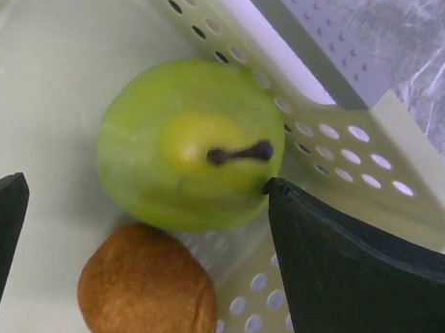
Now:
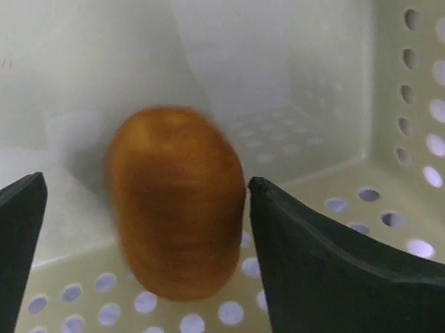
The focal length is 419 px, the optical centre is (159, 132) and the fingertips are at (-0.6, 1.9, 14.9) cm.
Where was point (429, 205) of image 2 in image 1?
[358, 196]
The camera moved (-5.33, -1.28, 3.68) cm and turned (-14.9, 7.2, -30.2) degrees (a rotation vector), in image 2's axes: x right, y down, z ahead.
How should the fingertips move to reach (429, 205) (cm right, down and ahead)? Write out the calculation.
Match in image 1: (358, 196)
Lens distortion: small
Corrected for the turn = (358, 196) rotated by (14.9, -7.2, 30.2) degrees = (267, 162)
Disparity in x = 267 - 429 = -162 px
Pixels from centre = 267 - 159 = 108 px
Depth = (focal length · move right - pixels from centre · move ahead) / disparity = (419 · (-5.33) - 108 · 3.68) / (-162) = (-2233.27 - 397.44) / (-162) = -2630.71 / (-162) = 16.2 cm
Right of the camera = (x - centre x) · depth / focal length = (429 - 159) · 16.2 / 419 = 10.4 cm
Down from the camera = (y - centre y) · depth / focal length = (205 - 132) · 16.2 / 419 = 2.8 cm
From the fingertips = (right, down, depth) - fingertips = (10.4, 2.8, 16.2) - (-0.6, 1.9, 14.9) = (11.0, 0.9, 1.3) cm
Would the fingertips close on that exact spot? no
